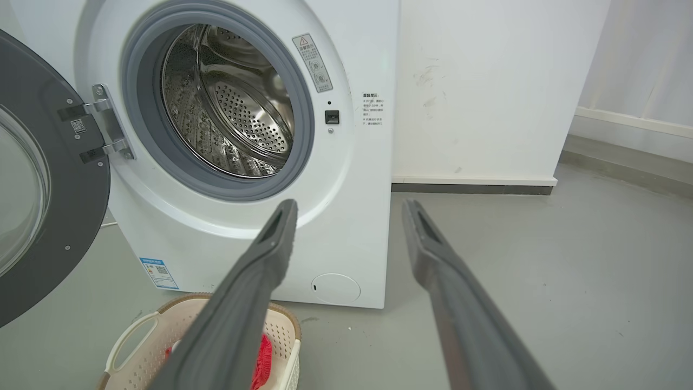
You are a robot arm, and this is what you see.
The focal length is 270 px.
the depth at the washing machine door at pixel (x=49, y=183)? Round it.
Around 40 centimetres.
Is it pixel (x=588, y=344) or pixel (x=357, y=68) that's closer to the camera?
Pixel (x=357, y=68).
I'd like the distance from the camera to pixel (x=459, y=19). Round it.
Around 82 centimetres.
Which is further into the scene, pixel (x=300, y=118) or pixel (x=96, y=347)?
Pixel (x=96, y=347).
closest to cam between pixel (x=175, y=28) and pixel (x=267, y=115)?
Pixel (x=175, y=28).
